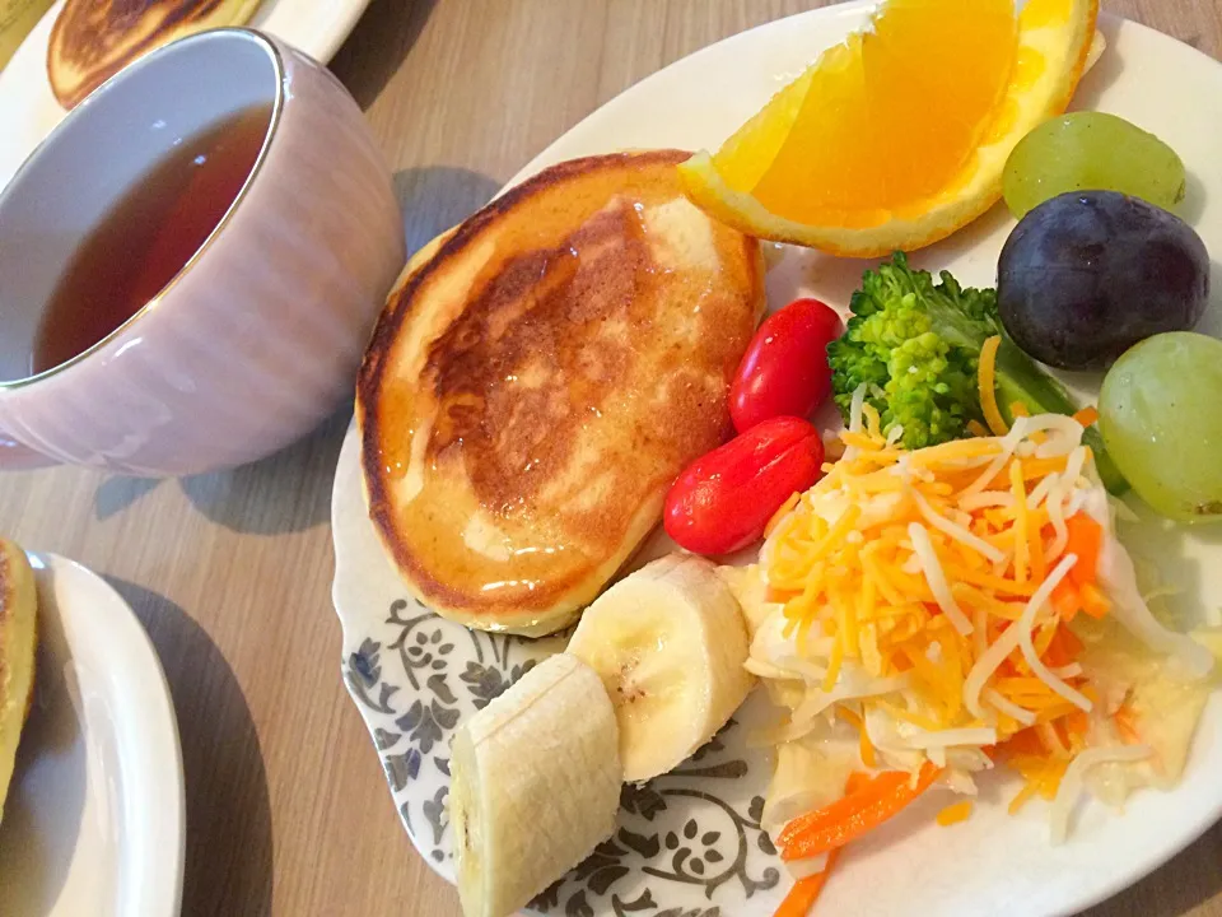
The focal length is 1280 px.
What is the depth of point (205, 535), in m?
0.263
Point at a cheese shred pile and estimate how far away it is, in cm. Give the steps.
Pixel: (951, 613)
Edges: (794, 498), (1146, 754)
Span in pixels = √((1146 − 794)² + (754 − 498)²) = 435 px
Physical span ≈ 5.9 cm
Depth = focal length × physical span / span in pixels = 1280 × 5.9 / 435 = 17.4 cm
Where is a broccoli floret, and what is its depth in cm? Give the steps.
Pixel: (934, 359)
Edges: (850, 319), (1120, 479)
Span in pixels = √((1120 − 850)² + (479 − 319)²) = 314 px
Physical span ≈ 4.8 cm
Depth = focal length × physical span / span in pixels = 1280 × 4.8 / 314 = 19.6 cm
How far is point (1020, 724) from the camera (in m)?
0.171
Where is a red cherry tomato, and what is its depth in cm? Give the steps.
Pixel: (742, 485)
Edges: (672, 538), (816, 431)
Span in pixels = √((816 − 672)² + (538 − 431)²) = 179 px
Physical span ≈ 2.8 cm
Depth = focal length × physical span / span in pixels = 1280 × 2.8 / 179 = 20.0 cm
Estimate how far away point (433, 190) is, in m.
0.279
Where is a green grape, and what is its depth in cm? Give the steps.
Pixel: (1091, 163)
Edges: (1006, 163), (1183, 163)
Span in pixels = 1183 − 1006 = 177 px
Physical span ≈ 2.6 cm
Depth = focal length × physical span / span in pixels = 1280 × 2.6 / 177 = 18.8 cm
